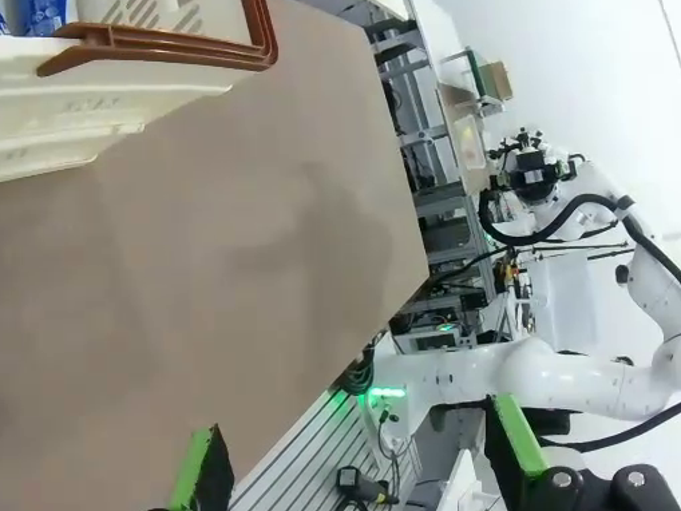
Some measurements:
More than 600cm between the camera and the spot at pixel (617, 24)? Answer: no
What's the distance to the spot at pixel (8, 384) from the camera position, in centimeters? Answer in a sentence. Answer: The distance from the camera to the spot at pixel (8, 384) is 27.9cm.
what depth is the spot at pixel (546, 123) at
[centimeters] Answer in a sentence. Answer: Along the camera's viewing axis, the spot at pixel (546, 123) is 382.2cm out.
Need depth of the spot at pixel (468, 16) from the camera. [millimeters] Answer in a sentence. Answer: The distance from the camera to the spot at pixel (468, 16) is 3874mm.
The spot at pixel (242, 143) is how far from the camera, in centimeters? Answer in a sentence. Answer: The range from the camera to the spot at pixel (242, 143) is 57.6cm.
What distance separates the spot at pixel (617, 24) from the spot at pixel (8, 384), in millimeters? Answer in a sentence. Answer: The actual distance between the spot at pixel (617, 24) and the spot at pixel (8, 384) is close to 4413mm.
